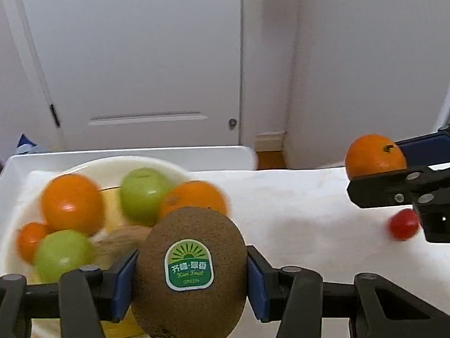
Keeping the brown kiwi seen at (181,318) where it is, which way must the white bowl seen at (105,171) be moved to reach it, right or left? right
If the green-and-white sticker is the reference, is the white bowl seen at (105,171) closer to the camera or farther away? farther
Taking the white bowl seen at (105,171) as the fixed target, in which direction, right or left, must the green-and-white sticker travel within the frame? left
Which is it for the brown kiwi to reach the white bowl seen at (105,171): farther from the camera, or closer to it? farther
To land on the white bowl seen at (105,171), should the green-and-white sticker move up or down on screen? up
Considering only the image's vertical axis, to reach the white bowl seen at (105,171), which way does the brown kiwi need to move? up
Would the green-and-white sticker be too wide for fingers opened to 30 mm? no
